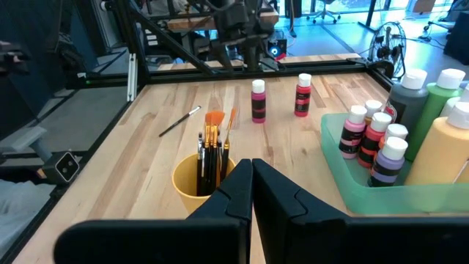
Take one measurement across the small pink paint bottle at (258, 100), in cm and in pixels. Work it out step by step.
Real span ≈ 10.1 cm
Endpoints: (258, 79), (258, 122)
Span in pixels = 122 - 79 = 43 px
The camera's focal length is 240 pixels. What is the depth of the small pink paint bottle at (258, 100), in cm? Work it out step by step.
Depth = focal length · real span / span in pixels = 240 · 10.1 / 43 = 56.4 cm
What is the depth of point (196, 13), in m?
1.67
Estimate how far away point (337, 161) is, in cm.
38.0
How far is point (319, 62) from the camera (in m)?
0.79
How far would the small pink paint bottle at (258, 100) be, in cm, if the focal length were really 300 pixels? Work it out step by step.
Depth = focal length · real span / span in pixels = 300 · 10.1 / 43 = 70.5 cm
